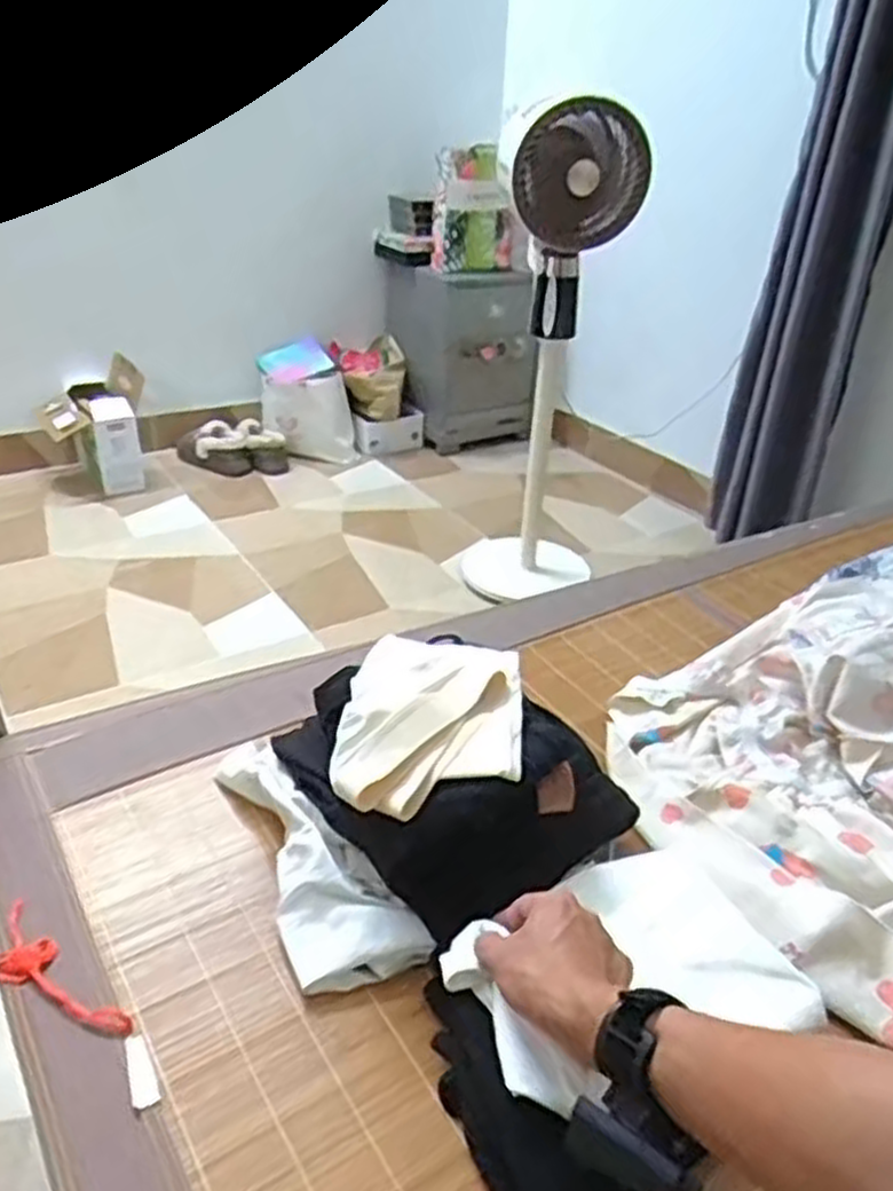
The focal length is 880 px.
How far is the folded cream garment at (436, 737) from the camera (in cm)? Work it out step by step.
Edges: (336, 730), (522, 730)
Real size ≈ 15.4 cm
Apparent size = 522 - 336 = 186 px
Depth = focal length * real size / apparent size = 880 * 15.4 / 186 = 72.9 cm
